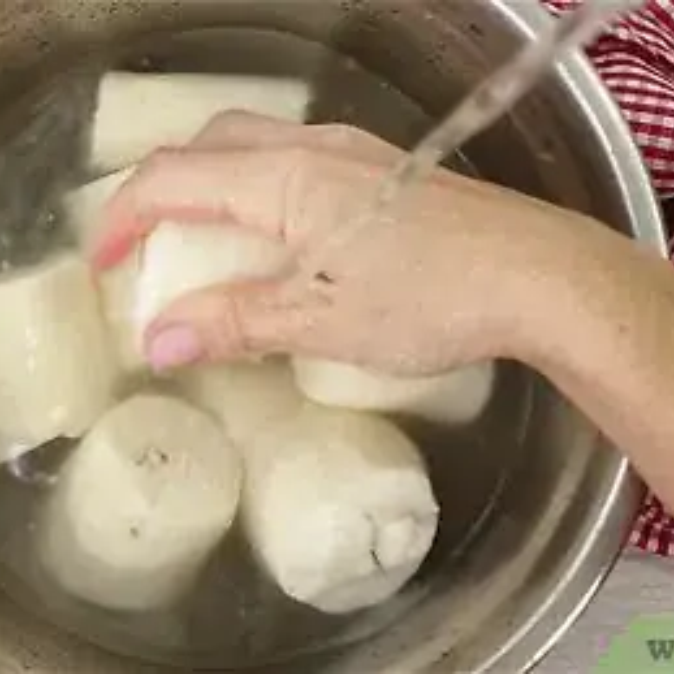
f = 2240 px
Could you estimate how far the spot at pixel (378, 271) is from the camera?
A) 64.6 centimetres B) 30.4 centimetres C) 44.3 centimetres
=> A
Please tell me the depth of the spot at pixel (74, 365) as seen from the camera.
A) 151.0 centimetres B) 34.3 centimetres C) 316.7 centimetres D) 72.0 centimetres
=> D
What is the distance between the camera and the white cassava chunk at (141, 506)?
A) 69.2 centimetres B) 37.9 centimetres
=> A
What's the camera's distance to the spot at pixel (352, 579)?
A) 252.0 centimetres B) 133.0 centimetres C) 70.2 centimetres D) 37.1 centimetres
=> C
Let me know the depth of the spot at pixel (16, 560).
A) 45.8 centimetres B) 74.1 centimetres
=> B
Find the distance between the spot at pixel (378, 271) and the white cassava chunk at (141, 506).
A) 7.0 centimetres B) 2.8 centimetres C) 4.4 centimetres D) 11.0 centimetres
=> D
